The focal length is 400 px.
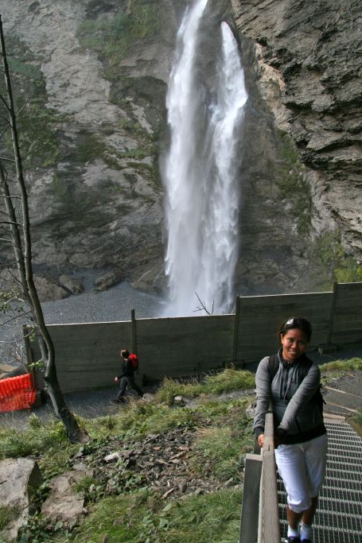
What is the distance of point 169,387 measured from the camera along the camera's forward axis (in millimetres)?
9517

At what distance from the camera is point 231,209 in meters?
21.6

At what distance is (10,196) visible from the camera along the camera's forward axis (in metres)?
5.53

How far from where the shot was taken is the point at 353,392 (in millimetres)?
8180

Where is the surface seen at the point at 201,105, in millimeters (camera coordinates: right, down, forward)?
(1127, -9141, 22332)

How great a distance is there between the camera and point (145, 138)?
23.0 meters

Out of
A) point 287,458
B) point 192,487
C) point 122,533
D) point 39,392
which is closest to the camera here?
point 287,458

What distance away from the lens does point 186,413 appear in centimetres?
685

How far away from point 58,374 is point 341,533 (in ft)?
31.7

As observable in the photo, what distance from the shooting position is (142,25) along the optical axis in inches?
939

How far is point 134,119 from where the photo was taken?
23092 millimetres

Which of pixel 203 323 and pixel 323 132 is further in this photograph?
pixel 203 323

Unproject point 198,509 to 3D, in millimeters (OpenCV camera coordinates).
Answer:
(163, 2216, 3647)

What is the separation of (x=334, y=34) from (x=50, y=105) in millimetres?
21956

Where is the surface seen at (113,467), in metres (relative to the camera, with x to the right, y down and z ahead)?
(-0.83, 2.42, 4.80)

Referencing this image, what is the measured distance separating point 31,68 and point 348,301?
21.4 m

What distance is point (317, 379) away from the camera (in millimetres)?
2529

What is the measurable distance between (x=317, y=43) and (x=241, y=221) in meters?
17.6

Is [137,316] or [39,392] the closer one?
[39,392]

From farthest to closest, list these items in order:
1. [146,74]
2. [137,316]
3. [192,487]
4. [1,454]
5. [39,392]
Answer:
[146,74] → [137,316] → [39,392] → [1,454] → [192,487]

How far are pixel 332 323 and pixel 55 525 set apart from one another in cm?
1089

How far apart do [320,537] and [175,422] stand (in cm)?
413
